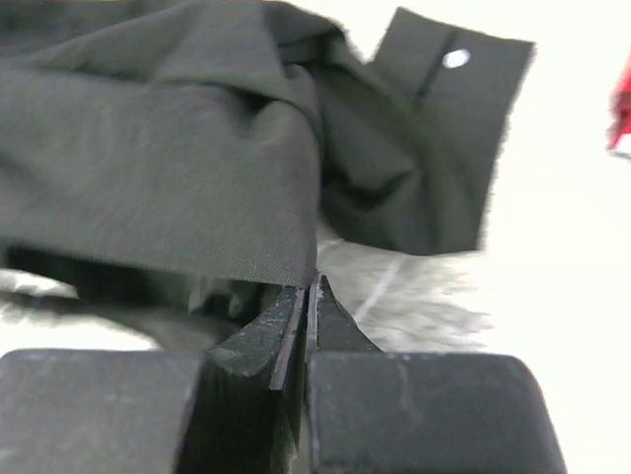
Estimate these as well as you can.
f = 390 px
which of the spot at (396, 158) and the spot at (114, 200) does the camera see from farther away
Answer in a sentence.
The spot at (396, 158) is further.
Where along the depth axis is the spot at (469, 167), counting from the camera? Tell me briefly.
288 mm or so.
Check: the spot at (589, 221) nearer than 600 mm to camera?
Yes.
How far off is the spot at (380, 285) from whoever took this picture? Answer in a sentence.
I'd say 305 mm.
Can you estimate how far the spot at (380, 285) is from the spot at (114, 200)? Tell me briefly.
Approximately 203 mm.
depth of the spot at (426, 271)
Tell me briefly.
297 mm.
